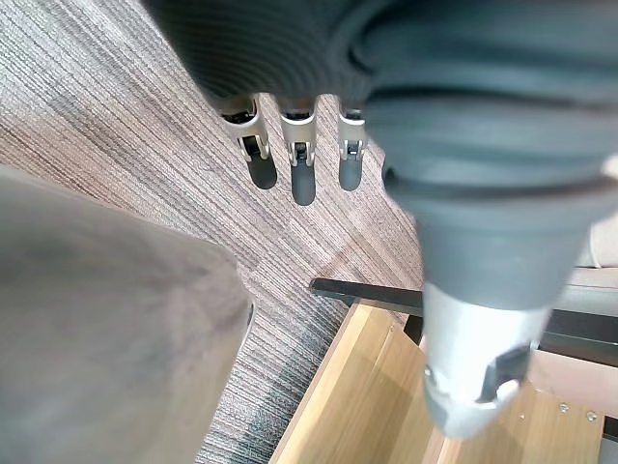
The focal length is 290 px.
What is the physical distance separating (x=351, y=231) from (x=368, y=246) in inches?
2.20

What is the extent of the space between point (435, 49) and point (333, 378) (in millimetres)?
410

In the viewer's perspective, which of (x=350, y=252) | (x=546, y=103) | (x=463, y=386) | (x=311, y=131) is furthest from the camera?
(x=350, y=252)

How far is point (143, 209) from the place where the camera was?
344 mm

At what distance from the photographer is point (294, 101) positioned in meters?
0.08

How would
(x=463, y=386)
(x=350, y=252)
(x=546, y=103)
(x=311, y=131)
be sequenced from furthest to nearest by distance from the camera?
1. (x=350, y=252)
2. (x=311, y=131)
3. (x=463, y=386)
4. (x=546, y=103)

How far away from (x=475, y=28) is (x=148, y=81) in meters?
0.42

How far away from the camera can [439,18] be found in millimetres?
37

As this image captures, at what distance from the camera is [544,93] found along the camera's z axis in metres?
0.04

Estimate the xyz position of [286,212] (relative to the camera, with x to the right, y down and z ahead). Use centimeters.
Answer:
(-5.2, -4.6, 47.7)

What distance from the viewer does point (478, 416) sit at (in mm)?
61

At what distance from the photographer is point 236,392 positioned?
40.8cm

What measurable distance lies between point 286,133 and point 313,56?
0.315ft

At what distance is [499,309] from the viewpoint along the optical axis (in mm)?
49

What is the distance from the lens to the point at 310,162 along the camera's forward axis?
166mm

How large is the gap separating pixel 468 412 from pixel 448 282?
0.103 ft

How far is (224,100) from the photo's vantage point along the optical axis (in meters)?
0.08

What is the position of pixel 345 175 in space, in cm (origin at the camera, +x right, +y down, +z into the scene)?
(1.5, -3.6, 16.1)

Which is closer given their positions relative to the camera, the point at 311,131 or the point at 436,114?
the point at 436,114

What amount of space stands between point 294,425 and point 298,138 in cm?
35.6

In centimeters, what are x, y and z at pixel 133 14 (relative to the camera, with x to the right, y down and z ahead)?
(-21.6, -26.4, 34.0)

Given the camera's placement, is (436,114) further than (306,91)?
No

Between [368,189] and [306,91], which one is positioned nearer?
[306,91]
